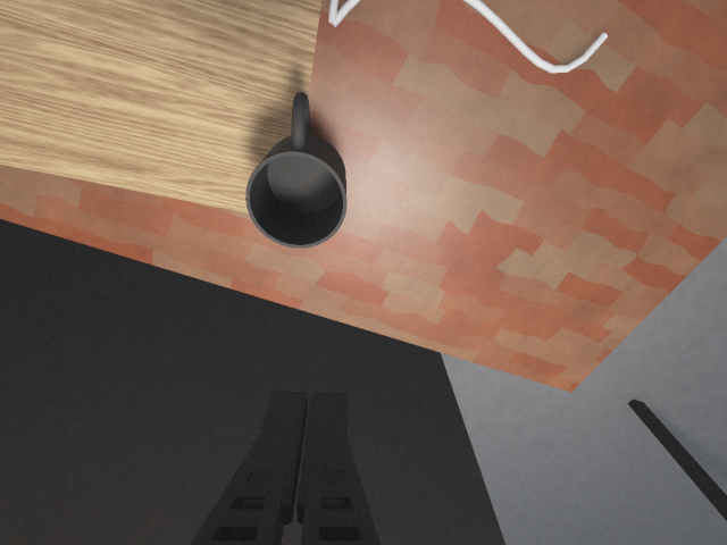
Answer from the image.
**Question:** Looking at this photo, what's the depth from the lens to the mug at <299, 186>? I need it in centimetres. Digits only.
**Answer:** 34.6

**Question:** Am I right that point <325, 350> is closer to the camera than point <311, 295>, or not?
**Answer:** nope

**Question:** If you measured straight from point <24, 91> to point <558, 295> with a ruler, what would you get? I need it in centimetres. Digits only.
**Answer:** 56.6

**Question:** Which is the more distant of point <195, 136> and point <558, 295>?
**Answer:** point <558, 295>

